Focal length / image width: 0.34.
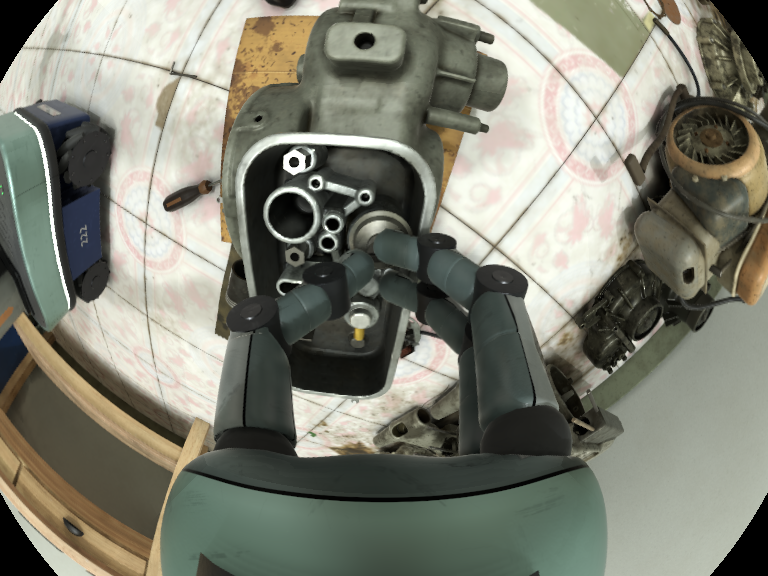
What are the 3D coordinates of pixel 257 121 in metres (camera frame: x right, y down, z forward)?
(-0.095, -0.124, 0.153)

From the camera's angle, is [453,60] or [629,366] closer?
[453,60]

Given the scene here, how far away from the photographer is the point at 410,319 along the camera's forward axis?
0.48m

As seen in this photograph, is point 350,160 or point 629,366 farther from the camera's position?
point 629,366

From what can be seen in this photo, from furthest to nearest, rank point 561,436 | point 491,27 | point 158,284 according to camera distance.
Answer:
point 158,284 → point 491,27 → point 561,436

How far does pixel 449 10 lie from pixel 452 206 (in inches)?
11.84

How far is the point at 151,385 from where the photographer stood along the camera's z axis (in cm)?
72.8

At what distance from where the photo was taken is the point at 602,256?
402mm

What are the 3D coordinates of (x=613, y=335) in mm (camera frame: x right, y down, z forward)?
(543, 112, 446)

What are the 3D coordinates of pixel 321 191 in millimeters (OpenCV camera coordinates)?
(-33, -51, 129)

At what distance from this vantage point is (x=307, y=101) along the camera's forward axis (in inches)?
6.23

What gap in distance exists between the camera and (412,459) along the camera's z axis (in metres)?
0.04

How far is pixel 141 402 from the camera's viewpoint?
86.8 centimetres

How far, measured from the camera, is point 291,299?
0.09 m

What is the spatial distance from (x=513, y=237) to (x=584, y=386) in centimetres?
69.3

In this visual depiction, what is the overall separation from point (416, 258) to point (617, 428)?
602mm

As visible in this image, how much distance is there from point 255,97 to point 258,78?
18.2cm

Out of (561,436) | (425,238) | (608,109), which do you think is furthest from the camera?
(608,109)

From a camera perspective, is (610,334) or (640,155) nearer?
(640,155)

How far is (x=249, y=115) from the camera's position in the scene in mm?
147

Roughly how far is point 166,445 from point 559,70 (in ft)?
5.09

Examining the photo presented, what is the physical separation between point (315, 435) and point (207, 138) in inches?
35.58

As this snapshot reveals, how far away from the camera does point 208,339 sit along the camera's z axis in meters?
0.54
